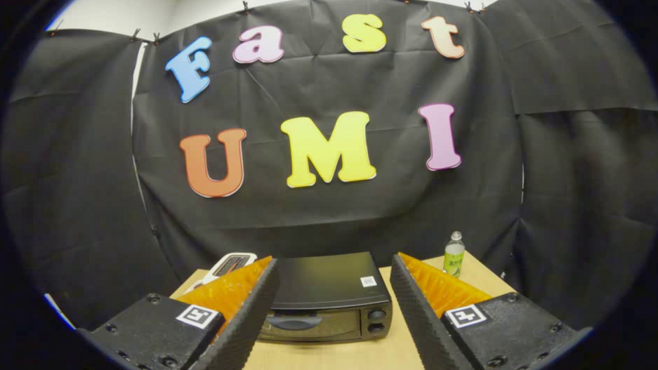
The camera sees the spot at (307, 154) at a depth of 0.888 m.
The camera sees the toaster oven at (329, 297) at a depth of 0.419 m.
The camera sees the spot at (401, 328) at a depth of 0.459 m.
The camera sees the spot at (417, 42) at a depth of 0.782 m.
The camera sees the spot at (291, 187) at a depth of 0.894 m.
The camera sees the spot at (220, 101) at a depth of 0.857 m.
